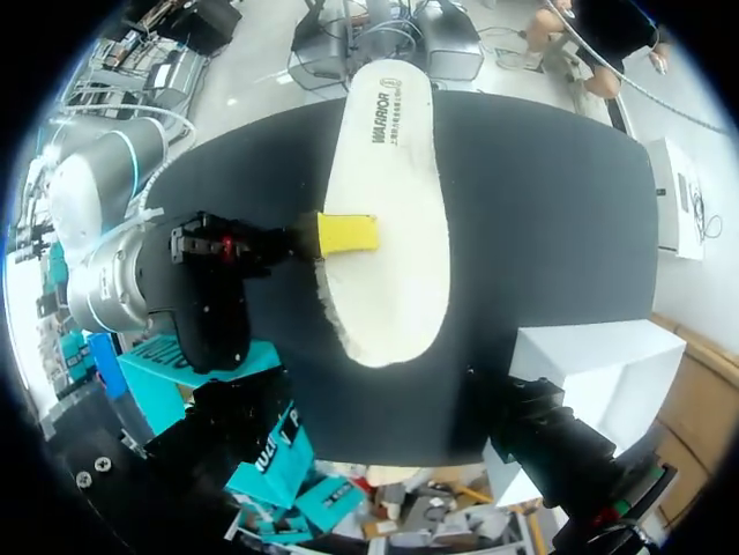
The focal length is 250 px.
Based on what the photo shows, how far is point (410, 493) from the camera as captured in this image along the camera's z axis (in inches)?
43.43

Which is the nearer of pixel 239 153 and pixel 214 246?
pixel 214 246

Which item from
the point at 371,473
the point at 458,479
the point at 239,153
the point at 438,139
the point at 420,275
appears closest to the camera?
the point at 420,275

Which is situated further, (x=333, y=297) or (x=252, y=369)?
(x=252, y=369)

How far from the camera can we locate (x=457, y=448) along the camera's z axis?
382 mm

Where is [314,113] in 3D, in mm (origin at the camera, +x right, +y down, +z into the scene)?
(-94, -258, 294)

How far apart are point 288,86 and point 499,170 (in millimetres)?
1283

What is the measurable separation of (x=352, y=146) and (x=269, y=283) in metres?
0.273

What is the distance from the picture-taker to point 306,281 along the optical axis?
1.142 ft

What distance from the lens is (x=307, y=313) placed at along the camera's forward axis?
0.359 meters

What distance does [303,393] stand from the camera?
39.5cm

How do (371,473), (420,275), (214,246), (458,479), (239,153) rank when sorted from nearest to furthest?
(214,246) < (420,275) < (239,153) < (371,473) < (458,479)

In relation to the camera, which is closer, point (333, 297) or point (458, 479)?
point (333, 297)

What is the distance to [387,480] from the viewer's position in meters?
1.114

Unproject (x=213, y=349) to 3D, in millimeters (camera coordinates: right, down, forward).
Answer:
(-110, 44, 133)

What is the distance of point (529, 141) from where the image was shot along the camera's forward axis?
0.262m

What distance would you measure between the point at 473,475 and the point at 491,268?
178.6 cm

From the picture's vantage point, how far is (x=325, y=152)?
0.305m

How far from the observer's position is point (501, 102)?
0.832 feet

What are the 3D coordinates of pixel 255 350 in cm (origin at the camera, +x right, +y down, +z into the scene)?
(-19.4, 10.6, 34.7)

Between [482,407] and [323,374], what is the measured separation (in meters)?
0.338

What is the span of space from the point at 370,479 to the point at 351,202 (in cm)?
155.8

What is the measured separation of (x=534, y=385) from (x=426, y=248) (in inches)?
4.31
